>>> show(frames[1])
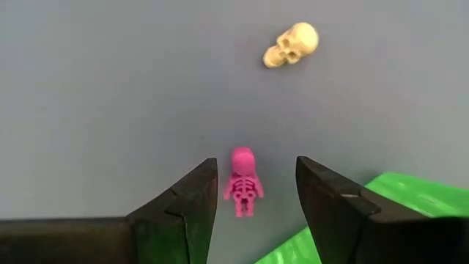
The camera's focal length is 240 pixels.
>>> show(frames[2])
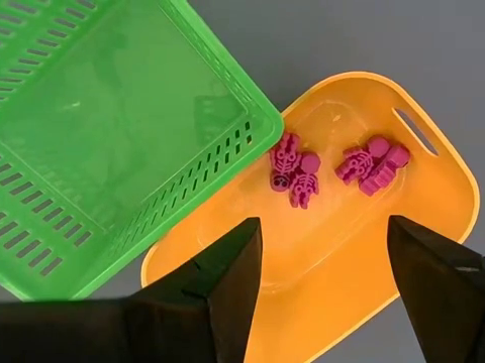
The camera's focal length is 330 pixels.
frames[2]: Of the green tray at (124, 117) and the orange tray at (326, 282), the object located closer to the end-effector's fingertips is the orange tray.
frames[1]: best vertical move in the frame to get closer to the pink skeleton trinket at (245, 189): down
